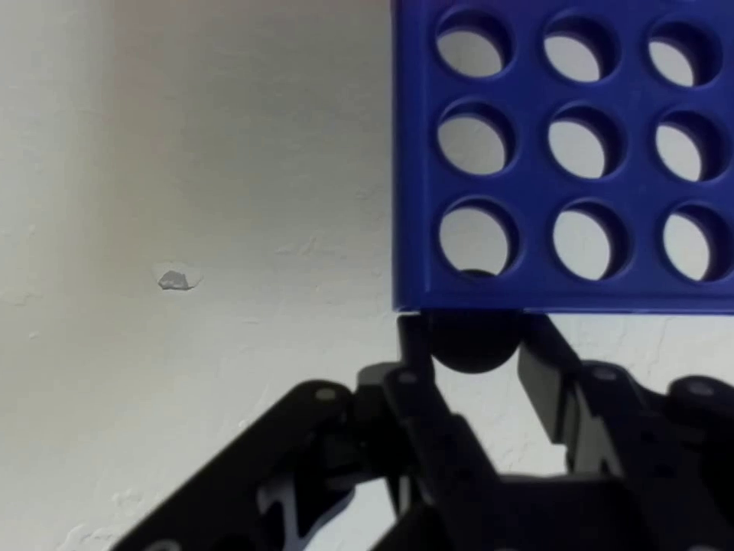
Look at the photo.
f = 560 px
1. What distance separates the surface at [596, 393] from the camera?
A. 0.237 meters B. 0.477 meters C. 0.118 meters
C.
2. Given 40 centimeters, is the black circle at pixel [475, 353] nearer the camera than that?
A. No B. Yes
B.
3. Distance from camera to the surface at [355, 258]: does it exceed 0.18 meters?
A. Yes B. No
A.
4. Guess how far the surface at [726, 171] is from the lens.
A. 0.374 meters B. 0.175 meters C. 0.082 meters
B.
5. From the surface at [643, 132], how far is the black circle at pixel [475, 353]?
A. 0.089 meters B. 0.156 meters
A.
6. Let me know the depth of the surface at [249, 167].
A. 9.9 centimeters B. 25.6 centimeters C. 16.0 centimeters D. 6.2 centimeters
B.
